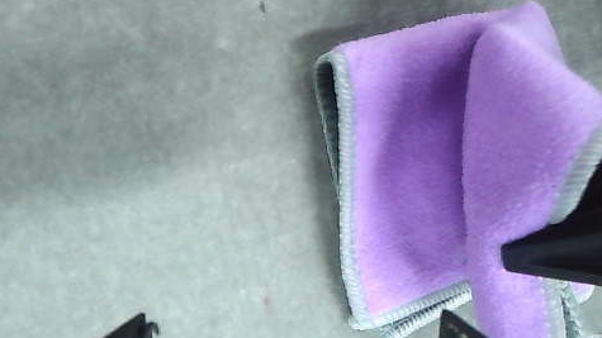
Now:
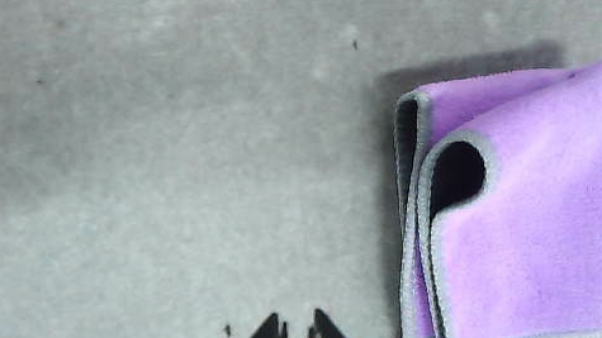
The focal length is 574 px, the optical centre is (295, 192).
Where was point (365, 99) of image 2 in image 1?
[281, 65]
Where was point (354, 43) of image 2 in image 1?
[261, 5]
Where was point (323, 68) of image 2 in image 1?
[229, 36]
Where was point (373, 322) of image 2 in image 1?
[318, 301]
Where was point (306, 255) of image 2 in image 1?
[234, 240]
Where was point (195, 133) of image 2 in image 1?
[89, 123]
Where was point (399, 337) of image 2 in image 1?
[349, 314]
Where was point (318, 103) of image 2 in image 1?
[228, 75]
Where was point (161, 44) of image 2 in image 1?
[35, 29]
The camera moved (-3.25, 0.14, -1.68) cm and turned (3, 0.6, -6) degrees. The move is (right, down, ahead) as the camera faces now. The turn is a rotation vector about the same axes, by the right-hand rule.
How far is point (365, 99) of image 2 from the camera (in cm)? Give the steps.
In image 1: (281, 65)
Lens distortion: small
With the camera's turn undone = (281, 65) rotated by (-3, -0.6, 6) degrees = (287, 95)
Disparity in x = 287 - 365 = -78 px
Pixels from centre = 287 - 295 = -8 px
Depth = (focal length * move right - pixels from centre * move ahead) / disparity = (574 * (-3.25) - (-8) * (-1.68)) / (-78) = (-1865.5 - 13.44) / (-78) = -1878.94 / (-78) = 24.1 cm
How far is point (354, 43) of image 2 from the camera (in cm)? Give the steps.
In image 1: (261, 5)
Lens distortion: small
With the camera's turn undone = (261, 5) rotated by (-3, -0.6, 6) degrees = (273, 35)
Disparity in x = 273 - 354 = -81 px
Pixels from centre = 273 - 295 = -22 px
Depth = (focal length * move right - pixels from centre * move ahead) / disparity = (574 * (-3.25) - (-22) * (-1.68)) / (-81) = (-1865.5 - 36.96) / (-81) = -1902.46 / (-81) = 23.5 cm
